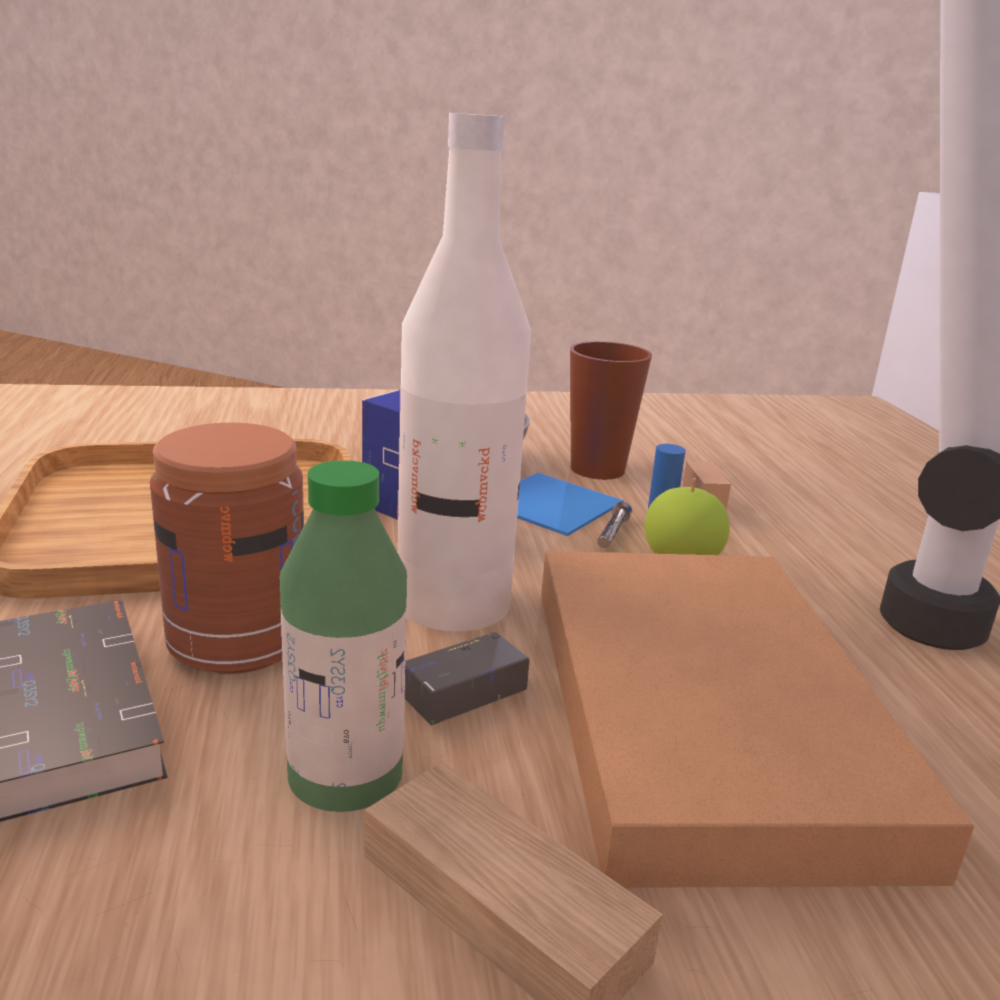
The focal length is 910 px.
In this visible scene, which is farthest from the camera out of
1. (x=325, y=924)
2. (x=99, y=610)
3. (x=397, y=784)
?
(x=99, y=610)

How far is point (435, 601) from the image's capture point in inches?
22.38

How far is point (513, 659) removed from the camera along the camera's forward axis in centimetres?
51.0

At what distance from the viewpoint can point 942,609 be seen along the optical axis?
0.579m

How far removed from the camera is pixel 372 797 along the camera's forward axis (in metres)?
0.427

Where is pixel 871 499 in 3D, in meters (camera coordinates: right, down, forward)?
(0.337, 0.000, 0.825)

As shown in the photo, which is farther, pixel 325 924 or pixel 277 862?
pixel 277 862

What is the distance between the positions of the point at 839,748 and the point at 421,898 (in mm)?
208

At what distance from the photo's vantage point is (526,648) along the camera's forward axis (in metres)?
0.562

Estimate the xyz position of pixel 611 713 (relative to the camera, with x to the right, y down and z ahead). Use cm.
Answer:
(5.5, 10.5, 44.8)

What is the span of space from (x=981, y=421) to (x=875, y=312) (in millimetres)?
2659

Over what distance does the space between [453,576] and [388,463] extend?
17.7 centimetres

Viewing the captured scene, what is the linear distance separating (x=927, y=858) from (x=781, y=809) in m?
0.069

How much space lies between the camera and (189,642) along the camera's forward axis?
50.7 centimetres

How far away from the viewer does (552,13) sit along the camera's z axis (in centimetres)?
305.9

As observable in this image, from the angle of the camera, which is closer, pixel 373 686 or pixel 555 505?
pixel 373 686

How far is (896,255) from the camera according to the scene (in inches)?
113.82
